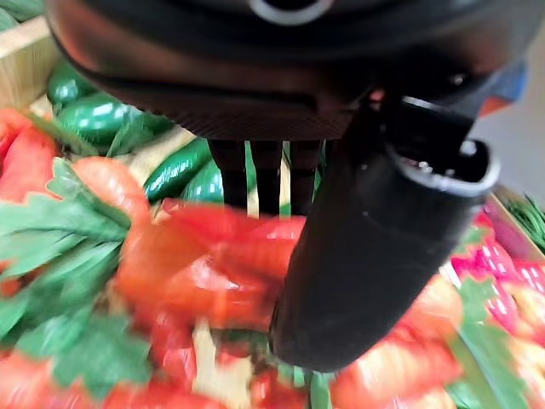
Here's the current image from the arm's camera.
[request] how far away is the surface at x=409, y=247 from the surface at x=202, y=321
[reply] The distance is about 91 millimetres.
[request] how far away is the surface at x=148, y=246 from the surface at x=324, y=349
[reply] The distance is about 88 millimetres.
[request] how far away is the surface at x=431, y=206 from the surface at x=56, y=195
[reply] The distance is about 173 millimetres.
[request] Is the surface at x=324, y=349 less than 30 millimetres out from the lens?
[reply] no
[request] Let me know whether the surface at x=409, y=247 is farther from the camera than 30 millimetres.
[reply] yes
